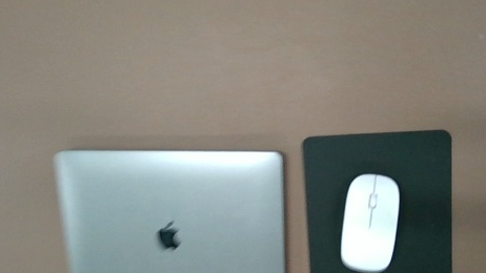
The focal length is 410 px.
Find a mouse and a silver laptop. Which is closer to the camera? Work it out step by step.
Mouse: at (373, 198), depth ≈ 45.4 cm
Silver laptop: at (178, 230), depth ≈ 51.4 cm
Compare the depths: 45.4 < 51.4
Answer: mouse
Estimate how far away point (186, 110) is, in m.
0.49
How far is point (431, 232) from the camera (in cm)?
45.8
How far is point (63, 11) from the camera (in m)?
0.50
